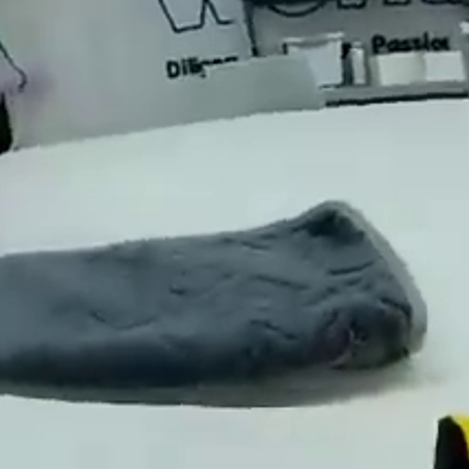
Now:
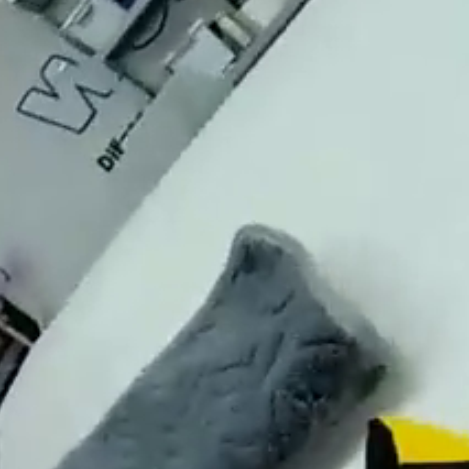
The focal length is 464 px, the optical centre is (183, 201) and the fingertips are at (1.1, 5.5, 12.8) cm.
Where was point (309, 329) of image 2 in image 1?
[385, 293]
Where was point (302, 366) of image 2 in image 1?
[367, 311]
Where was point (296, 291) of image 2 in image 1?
[364, 268]
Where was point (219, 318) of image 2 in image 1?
[269, 246]
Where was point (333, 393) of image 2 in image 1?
[371, 343]
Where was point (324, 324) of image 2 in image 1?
[400, 298]
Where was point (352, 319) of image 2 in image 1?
[416, 308]
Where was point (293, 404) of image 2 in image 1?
[347, 330]
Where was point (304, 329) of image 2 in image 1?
[381, 291]
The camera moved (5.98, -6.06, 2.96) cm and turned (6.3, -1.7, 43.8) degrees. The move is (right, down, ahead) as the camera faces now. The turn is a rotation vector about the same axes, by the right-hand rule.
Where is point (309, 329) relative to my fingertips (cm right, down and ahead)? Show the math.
Same point in image 1: (385, 293)
Lens distortion: too large to triangulate
Depth ≈ 15.1 cm
Right of the camera ≈ 4.3 cm
Down from the camera ≈ 4.4 cm
From the fingertips = (right, down, depth) − fingertips = (4.3, 4.4, 15.1) − (1.1, 5.5, 12.8) = (3.2, -1.1, 2.3) cm
Between the fingers? no
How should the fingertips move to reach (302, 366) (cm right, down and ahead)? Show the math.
Same point in image 1: (367, 311)
Lens distortion: too large to triangulate
Depth ≈ 14.6 cm
Right of the camera ≈ 4.0 cm
Down from the camera ≈ 5.6 cm
From the fingertips = (right, down, depth) − fingertips = (4.0, 5.6, 14.6) − (1.1, 5.5, 12.8) = (2.9, 0.1, 1.8) cm
Between the fingers? no
